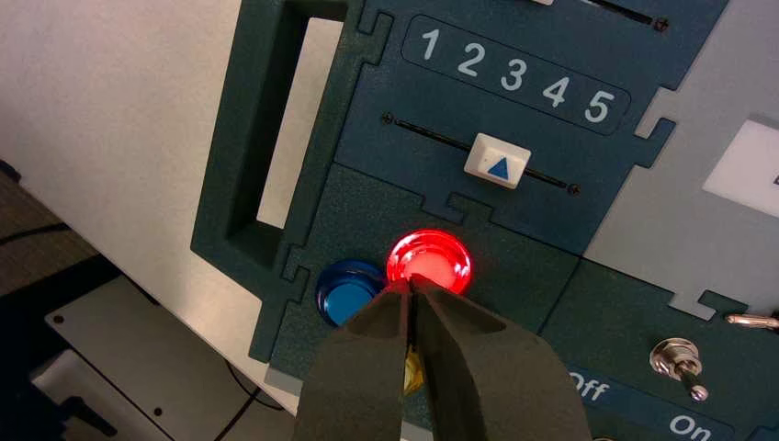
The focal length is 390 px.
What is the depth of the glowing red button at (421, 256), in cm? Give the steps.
True span ≈ 3.1 cm
Edges: (391, 251), (470, 266)
Apparent span = √((470 − 391)² + (266 − 251)²) = 80 px
Distance = focal length × true span ÷ apparent span = 390 × 3.1 ÷ 80 = 15.1 cm
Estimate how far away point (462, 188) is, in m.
0.144
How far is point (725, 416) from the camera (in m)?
0.155
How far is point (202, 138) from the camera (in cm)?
24.2
